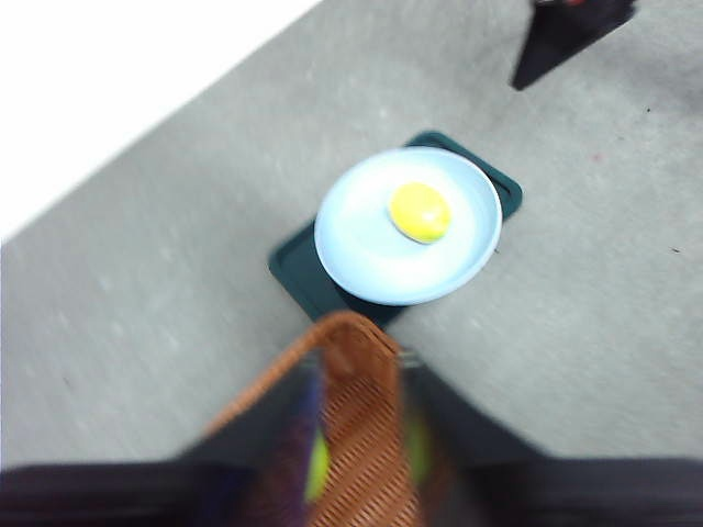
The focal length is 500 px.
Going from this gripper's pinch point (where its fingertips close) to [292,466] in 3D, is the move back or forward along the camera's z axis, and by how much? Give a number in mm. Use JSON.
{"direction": "back", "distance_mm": 36}

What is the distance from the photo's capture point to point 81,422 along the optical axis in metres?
0.54

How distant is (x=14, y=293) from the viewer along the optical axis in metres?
0.65

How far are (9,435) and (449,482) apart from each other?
2.065ft

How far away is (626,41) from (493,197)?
0.32 meters

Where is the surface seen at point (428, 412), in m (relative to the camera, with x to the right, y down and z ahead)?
(0.013, 0.028, 0.095)

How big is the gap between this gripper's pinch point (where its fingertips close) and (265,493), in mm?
55

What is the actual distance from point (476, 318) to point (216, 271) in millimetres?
309

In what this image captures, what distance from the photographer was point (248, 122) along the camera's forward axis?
72.2cm

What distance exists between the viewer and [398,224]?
54.7 centimetres

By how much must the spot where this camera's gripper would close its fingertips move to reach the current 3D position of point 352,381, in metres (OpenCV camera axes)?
(-0.008, 0.086, 0.348)

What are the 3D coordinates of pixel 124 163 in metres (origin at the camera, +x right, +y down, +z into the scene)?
(-0.344, -0.148, 0.734)

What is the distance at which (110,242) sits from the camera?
66.3cm

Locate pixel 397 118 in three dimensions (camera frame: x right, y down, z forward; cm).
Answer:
(4.9, -19.4, 66.3)

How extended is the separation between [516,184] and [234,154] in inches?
15.01

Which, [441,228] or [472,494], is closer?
[472,494]

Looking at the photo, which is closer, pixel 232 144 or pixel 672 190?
pixel 672 190

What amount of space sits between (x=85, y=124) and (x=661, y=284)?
2.357 ft

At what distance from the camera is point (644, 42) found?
63.3cm

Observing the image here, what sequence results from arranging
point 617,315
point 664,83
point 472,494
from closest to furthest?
point 472,494 < point 617,315 < point 664,83

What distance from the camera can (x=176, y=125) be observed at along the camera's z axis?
752 mm

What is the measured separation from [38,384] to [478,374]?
489 millimetres

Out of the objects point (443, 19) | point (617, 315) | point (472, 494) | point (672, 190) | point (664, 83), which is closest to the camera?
point (472, 494)

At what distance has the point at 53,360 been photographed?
58.4 centimetres

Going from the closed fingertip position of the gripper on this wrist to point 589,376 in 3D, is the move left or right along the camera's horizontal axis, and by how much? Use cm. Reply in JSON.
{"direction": "right", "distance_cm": 20.3}

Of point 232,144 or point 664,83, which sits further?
point 232,144

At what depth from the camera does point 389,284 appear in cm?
52.6
